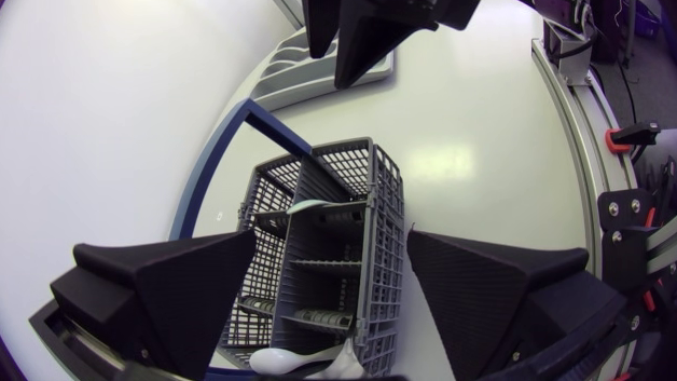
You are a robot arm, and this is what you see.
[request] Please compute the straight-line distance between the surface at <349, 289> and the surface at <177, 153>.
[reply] approx 658 mm
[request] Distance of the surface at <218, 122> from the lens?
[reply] It's about 726 mm away.
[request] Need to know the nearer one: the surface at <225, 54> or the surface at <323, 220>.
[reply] Closer: the surface at <323, 220>
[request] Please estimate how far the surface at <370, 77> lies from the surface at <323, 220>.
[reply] They're about 292 mm apart.
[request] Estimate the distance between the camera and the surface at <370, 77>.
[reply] The camera is 399 mm from the surface at <370, 77>.
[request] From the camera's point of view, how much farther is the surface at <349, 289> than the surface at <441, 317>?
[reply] I'd say 200 mm.
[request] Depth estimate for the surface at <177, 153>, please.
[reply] Around 627 mm.
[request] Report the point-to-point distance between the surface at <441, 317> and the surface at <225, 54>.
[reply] Best guess: 995 mm.
